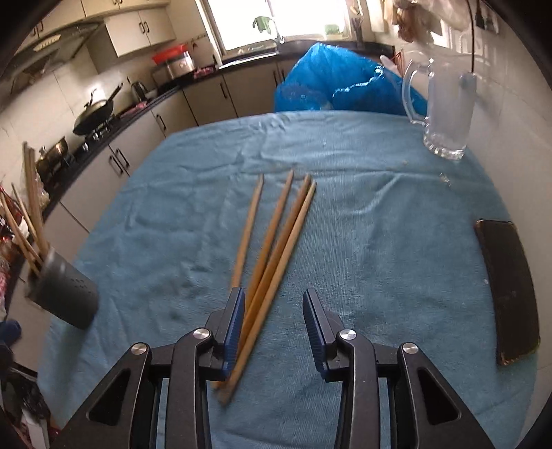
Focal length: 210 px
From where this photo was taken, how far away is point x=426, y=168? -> 0.222 m
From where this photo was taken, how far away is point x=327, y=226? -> 0.203 m
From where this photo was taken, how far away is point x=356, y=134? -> 0.294 m
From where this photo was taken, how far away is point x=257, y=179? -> 0.270 m
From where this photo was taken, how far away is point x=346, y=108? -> 0.393 m
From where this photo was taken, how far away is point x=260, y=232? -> 0.216 m
